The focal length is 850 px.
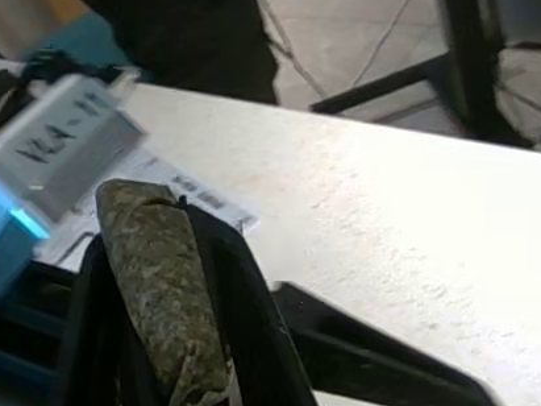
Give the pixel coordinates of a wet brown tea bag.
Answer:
[167,303]

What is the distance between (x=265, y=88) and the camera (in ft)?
4.59

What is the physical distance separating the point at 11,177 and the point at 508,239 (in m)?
0.53

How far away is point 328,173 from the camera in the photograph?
781mm

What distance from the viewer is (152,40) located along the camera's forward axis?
126.5 cm

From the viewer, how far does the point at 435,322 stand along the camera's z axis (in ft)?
2.07

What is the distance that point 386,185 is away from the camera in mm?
744

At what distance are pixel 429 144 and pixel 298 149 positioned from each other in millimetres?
120

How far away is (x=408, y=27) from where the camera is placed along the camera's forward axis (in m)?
2.35

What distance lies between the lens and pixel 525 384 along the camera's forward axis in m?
0.58

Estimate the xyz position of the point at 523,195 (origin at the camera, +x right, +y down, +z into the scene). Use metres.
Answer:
(0.183, -0.003, 0.688)

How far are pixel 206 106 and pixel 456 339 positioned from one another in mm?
416

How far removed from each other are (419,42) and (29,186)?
2183mm

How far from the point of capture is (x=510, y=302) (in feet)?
2.05

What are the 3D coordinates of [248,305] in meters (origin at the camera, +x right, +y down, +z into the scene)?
(-0.003, 0.013, 0.110)
